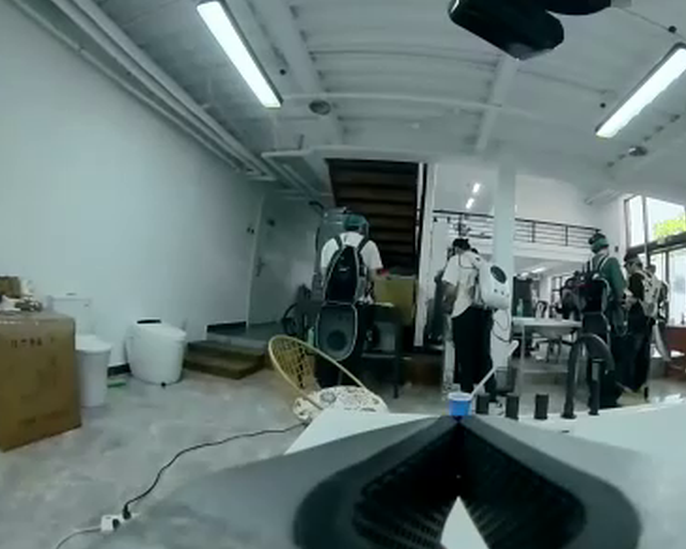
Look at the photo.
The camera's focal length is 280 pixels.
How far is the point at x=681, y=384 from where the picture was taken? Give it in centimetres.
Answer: Estimated at 155.6 centimetres.
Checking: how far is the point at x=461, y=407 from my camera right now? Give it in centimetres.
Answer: 70.8 centimetres.
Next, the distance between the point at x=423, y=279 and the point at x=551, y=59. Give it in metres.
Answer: Around 2.520 metres.
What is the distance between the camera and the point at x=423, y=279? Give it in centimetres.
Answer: It's about 316.9 centimetres away.
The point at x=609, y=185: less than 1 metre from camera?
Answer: No
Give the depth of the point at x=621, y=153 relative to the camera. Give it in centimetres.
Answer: 200.4 centimetres or so.
